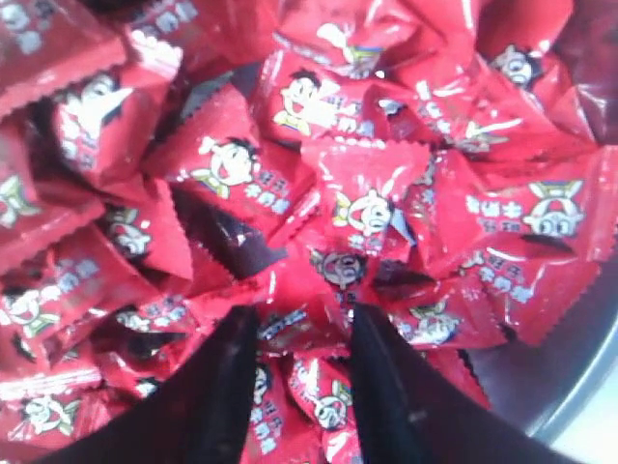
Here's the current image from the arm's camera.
Prompt: In the actual world, the surface at <451, 391> is how far from the surface at <116, 126>?
1: 37 mm
2: 55 mm
3: 121 mm
4: 81 mm
Response: 4: 81 mm

Prompt: What's the distance to the surface at <116, 126> from the camera position?
1: 99 mm
2: 165 mm
Response: 1: 99 mm

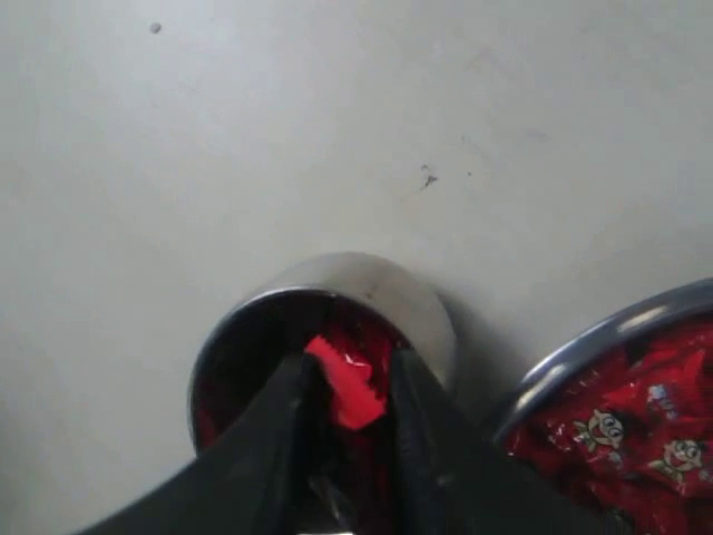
Prompt: In the actual world, the surface at <25, 445> is how far from the surface at <527, 487>?
1: 38 mm
2: 72 mm
3: 261 mm
4: 137 mm
Response: 3: 261 mm

Prompt: What's the distance to the surface at <136, 483> from the camera position?
1: 243 mm
2: 480 mm
Response: 1: 243 mm

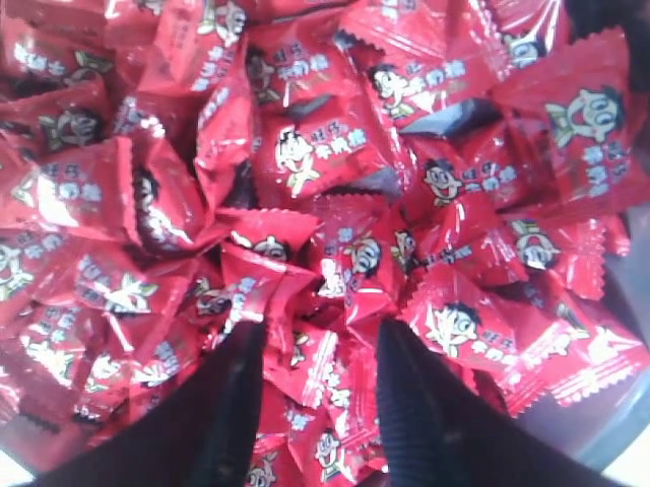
Prompt: In the actual world, the surface at <245, 74> is how far from the surface at <647, 123>?
1: 63 mm
2: 101 mm
Response: 2: 101 mm

Prompt: What's the distance to the surface at <637, 185> from the camera position?
1: 121 mm
2: 224 mm
Response: 1: 121 mm

